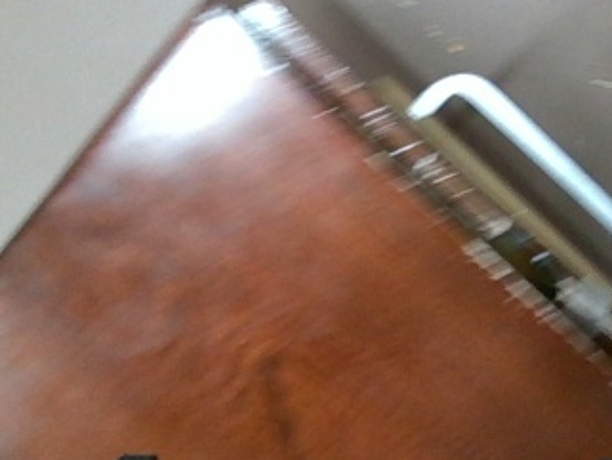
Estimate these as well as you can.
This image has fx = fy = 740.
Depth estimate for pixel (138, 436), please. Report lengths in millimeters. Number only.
353
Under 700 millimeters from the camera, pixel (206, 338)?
Yes
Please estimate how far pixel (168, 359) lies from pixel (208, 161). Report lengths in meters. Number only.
0.092
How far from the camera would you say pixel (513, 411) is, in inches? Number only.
12.4
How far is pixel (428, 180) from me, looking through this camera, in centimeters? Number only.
29.7
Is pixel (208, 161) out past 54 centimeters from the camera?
No
